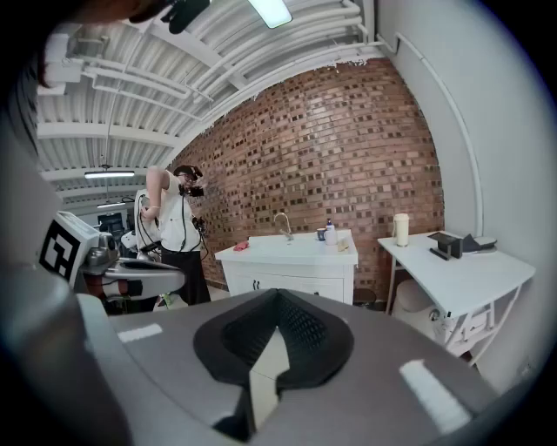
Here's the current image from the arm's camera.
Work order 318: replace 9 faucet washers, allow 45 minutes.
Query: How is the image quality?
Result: The room is brightly lit, but the fisheye lens bends the view and darkens the corners, and the nearest parts look blurry.
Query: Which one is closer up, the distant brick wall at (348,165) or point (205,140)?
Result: The distant brick wall at (348,165), it seems.
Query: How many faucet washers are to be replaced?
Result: 9 faucet washers
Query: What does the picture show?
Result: A wide-angle view from a gripper shows a room with a sink cabinet against a brick wall, a small white table on the right and a person wearing head-mounted gear on the left.
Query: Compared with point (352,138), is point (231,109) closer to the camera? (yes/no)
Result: No
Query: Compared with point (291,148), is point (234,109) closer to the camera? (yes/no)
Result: No
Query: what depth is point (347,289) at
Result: 62.0cm, roughly.
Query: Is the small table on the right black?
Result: No, the table on the right has a white top.
